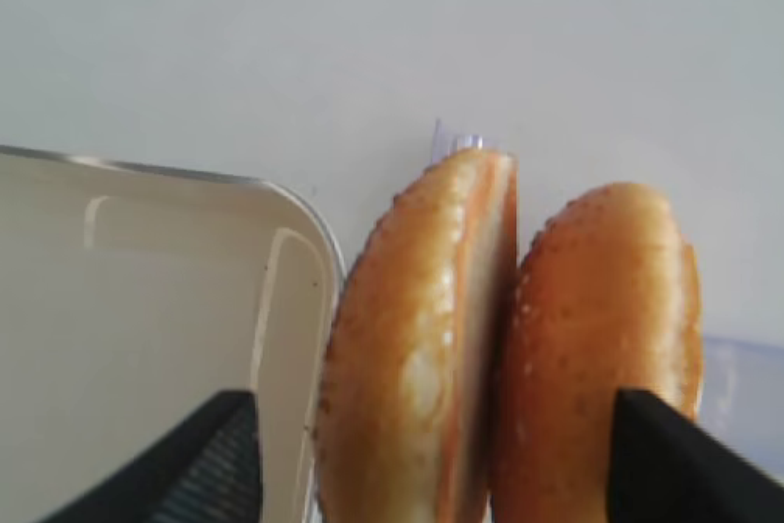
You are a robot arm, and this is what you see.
[request] Should the TCP slide left or right to align with the bun halves at column 511, row 400?
A) right B) left
[reply] A
[request] Forward gap along the tool axis between gripper tips and the tray at column 106, row 341?
A) 11.1 cm B) 19.8 cm C) 35.2 cm D) 62.8 cm
[reply] A
[request] What forward advance puts the fingertips level with the bun halves at column 511, row 400 (cm)?
[reply] 1.7 cm
[request] The tray at column 106, row 341, left of the hand or right of it?
A) right B) left
[reply] B
